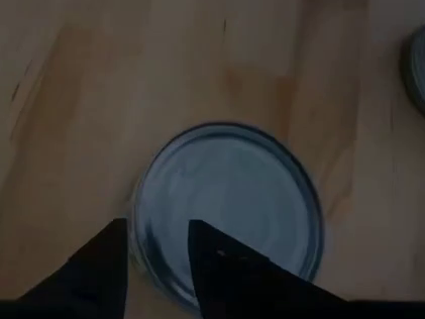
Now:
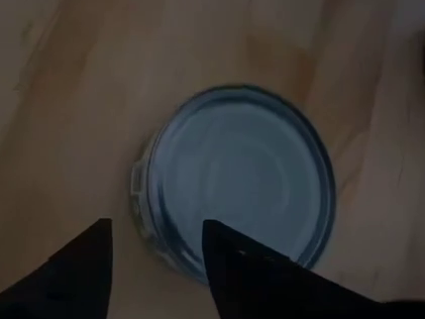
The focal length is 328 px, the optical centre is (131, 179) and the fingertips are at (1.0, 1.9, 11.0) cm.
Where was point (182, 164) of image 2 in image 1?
[170, 197]
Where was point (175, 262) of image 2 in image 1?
[166, 295]
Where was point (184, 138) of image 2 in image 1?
[170, 175]
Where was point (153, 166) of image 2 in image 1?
[141, 204]
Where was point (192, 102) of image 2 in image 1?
[175, 142]
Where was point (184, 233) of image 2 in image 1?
[173, 265]
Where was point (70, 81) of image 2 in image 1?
[58, 131]
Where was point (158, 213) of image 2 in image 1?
[148, 250]
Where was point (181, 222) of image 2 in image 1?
[169, 255]
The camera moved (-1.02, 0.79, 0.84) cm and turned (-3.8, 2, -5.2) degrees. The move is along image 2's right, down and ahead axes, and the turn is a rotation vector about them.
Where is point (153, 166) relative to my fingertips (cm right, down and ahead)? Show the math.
Match in image 1: (141, 204)
Lens distortion: small
Without the rotation = (141, 204) rotated by (3.8, -2, 5.2) degrees = (128, 183)
Disparity in x = 128 − 153 = -25 px
Pixels from centre = 128 − 131 = -3 px
Depth = (focal length × move right − pixels from centre × move ahead) / disparity = (328 × (-1.02) − (-3) × 0.84) / (-25) = (-334.56 − (-2.52)) / (-25) = -332.04 / (-25) = 13.3 cm
Right of the camera = (x − centre x) × depth / focal length = (153 − 131) × 13.3 / 328 = 0.9 cm
Down from the camera = (y − centre y) × depth / focal length = (166 − 179) × 13.3 / 328 = -0.5 cm
From the fingertips = (right, down, depth) − fingertips = (0.9, -0.5, 13.3) − (1.0, 1.9, 11.0) = (-0.1, -2.4, 2.3) cm
Between the fingers? no
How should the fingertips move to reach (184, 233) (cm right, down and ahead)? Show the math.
Match in image 1: (173, 265)
Lens distortion: small
Without the rotation = (173, 265) rotated by (3.8, -2, 5.2) degrees = (154, 245)
Disparity in x = 154 − 184 = -30 px
Pixels from centre = 154 − 131 = 23 px
Depth = (focal length × move right − pixels from centre × move ahead) / disparity = (328 × (-1.02) − 23 × 0.84) / (-30) = (-334.56 − 19.32) / (-30) = -353.88 / (-30) = 11.8 cm
Right of the camera = (x − centre x) × depth / focal length = (184 − 131) × 11.8 / 328 = 1.9 cm
Down from the camera = (y − centre y) × depth / focal length = (233 − 179) × 11.8 / 328 = 1.9 cm
From the fingertips = (right, down, depth) − fingertips = (1.9, 1.9, 11.8) − (1.0, 1.9, 11.0) = (0.9, 0.0, 0.8) cm
Between the fingers? maybe
